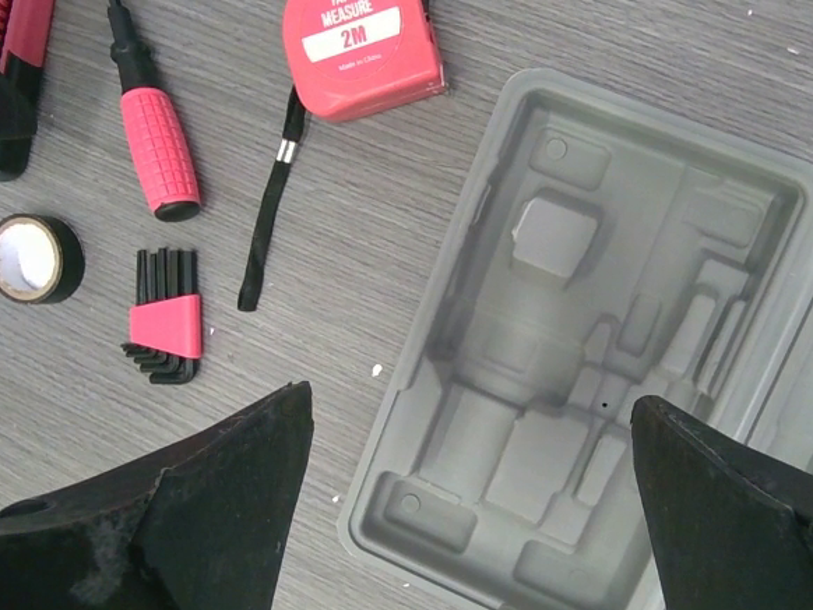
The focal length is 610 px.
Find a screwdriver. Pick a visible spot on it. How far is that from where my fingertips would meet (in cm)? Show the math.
Where the fingertips would meet: pixel (468, 405), depth ~ 14.9 cm
Screwdriver: pixel (158, 147), depth ~ 25.1 cm
Forward = object depth - fingertip depth = 25.1 - 14.9 = 10.2 cm
Right of the fingertips ~ -13.2 cm
Down from the fingertips ~ -9.7 cm
Distance = sqrt(forward**2 + right**2 + down**2) = sqrt(10.2**2 + (-13.2)**2 + (-9.7)**2) = 19.3 cm
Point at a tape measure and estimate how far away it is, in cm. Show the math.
Position in the image: (361, 42)
Edges: (291, 67), (432, 32)
Apparent size = sqrt((432 - 291)**2 + (67 - 32)**2) = 145 px
Real size ~ 5.8 cm
Distance = focal length * real size / apparent size = 610 * 5.8 / 145 = 24.4 cm
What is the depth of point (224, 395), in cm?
27.7
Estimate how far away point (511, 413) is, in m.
0.243
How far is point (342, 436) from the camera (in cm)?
26.8
